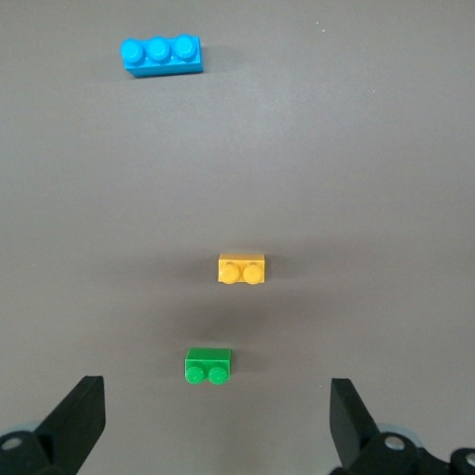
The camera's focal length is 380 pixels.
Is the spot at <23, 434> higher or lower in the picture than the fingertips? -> lower
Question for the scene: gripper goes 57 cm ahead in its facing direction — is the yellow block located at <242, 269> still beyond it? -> no
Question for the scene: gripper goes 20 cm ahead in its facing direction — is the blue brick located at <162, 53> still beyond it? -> yes
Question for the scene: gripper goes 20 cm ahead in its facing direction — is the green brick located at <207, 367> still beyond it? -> yes
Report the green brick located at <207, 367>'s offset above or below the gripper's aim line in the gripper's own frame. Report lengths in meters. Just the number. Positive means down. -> 0.15
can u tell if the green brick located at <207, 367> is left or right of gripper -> left
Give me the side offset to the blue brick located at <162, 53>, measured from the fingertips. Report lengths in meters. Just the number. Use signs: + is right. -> -0.09
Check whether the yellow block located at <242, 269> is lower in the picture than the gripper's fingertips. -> no
